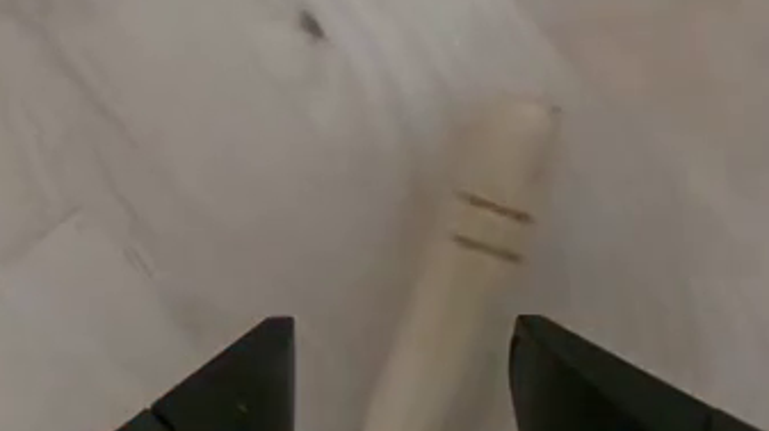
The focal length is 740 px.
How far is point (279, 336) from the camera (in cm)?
9.8
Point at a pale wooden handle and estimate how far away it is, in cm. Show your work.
Pixel: (484, 224)
Endpoints: (403, 322), (478, 349)
Size in pixels = √((478 - 403)² + (349 - 322)²) = 80 px
True size ≈ 1.6 cm
Depth = focal length · true size / size in pixels = 740 · 1.6 / 80 = 14.8 cm
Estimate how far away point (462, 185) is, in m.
0.149
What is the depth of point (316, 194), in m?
0.158
